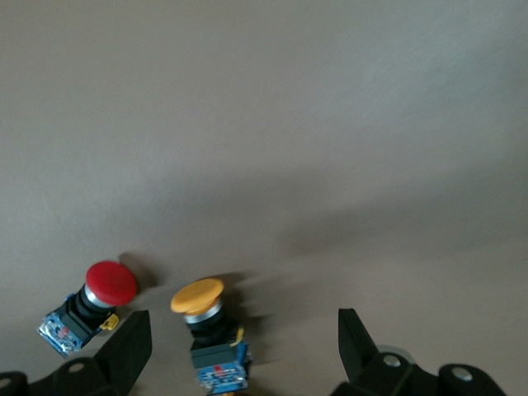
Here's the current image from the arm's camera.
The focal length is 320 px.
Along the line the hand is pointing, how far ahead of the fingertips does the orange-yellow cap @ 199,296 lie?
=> 59 mm ahead.
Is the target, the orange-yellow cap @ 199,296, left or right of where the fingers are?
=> Left, I think.
